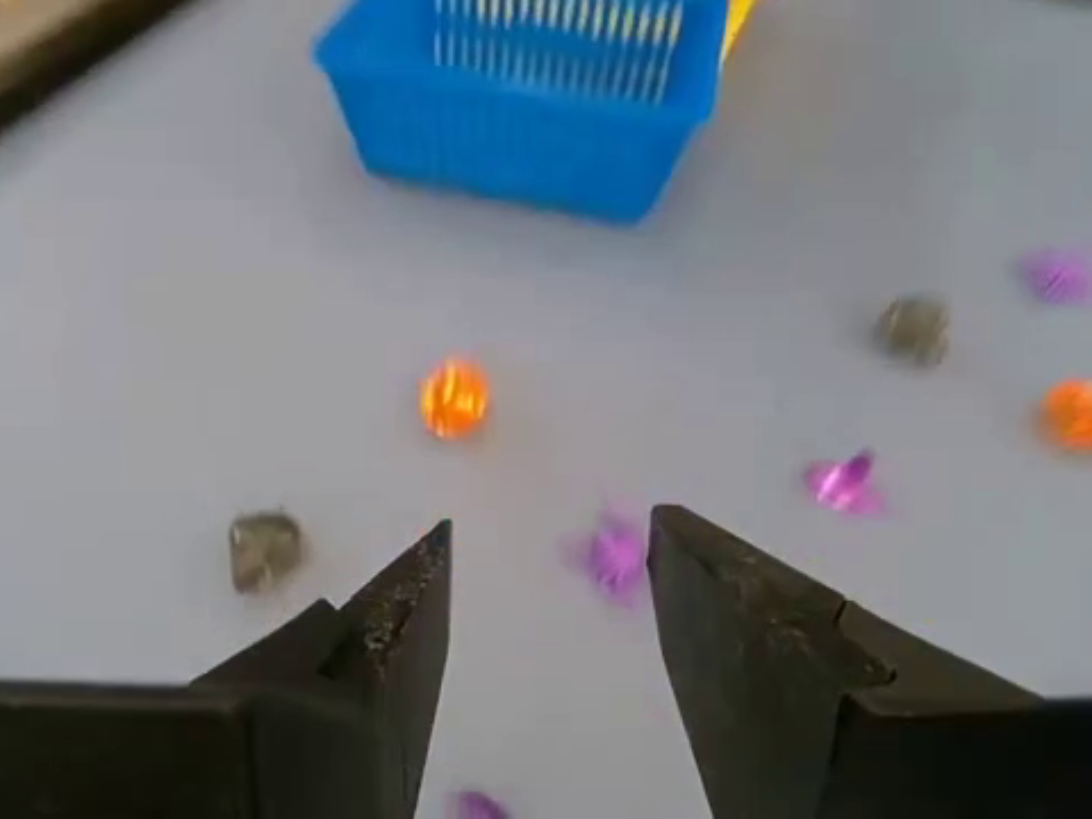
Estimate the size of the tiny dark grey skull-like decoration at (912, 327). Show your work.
Real size ≈ 2.3 cm
Opposite edges: (912, 296), (912, 360)
Size in the image = 360 − 296 = 64 px
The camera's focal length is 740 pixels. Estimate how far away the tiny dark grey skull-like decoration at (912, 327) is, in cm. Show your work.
Distance = focal length × real size ÷ size in the image = 740 × 2.3 ÷ 64 = 26.6 cm
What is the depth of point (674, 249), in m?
0.301
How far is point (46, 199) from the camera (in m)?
0.313
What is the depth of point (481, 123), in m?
0.286
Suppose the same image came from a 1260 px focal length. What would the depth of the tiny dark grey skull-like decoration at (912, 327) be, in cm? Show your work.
Distance = focal length × real size ÷ size in the image = 1260 × 2.3 ÷ 64 = 45.3 cm
